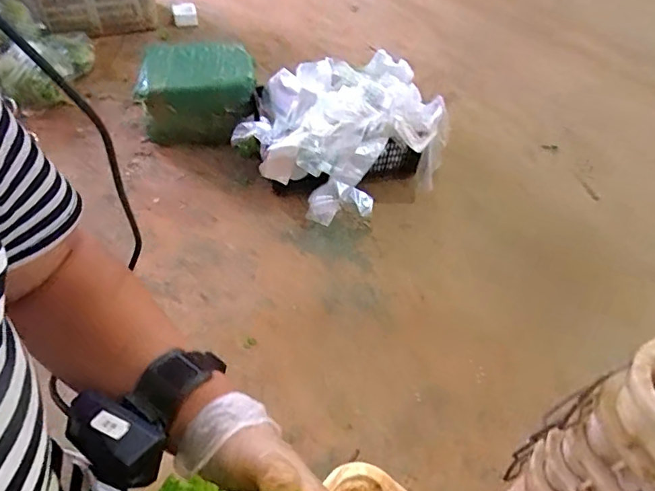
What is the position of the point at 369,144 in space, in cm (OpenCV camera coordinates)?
(14.8, -35.3, 168.8)

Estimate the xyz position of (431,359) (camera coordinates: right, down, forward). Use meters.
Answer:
(0.307, 0.338, 1.425)

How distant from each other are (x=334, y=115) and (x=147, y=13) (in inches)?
49.56

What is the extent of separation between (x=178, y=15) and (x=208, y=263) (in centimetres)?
147.5

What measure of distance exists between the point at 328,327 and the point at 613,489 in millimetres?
889

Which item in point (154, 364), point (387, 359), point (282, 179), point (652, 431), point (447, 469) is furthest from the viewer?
point (282, 179)

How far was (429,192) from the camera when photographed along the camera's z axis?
5.967 ft

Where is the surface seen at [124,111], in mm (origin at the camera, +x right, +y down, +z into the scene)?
(-887, -585, 2119)

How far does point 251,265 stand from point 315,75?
72.5 cm

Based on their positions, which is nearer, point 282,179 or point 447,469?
point 447,469

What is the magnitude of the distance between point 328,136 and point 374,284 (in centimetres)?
50.8

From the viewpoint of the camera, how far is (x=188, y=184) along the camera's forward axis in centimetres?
176.7

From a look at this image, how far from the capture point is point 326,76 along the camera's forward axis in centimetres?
178.8

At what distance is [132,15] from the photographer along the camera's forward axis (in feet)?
7.392

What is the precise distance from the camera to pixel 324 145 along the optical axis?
5.209 feet

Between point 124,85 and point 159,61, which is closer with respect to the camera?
point 159,61

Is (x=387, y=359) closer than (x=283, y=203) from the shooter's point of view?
Yes

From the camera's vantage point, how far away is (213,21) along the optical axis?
252.9 cm

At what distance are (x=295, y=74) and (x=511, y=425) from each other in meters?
1.360

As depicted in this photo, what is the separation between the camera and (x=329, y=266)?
157.0cm

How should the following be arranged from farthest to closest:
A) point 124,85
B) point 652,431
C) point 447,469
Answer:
point 124,85, point 447,469, point 652,431

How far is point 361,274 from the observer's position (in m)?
1.568

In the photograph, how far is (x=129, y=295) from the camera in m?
0.353
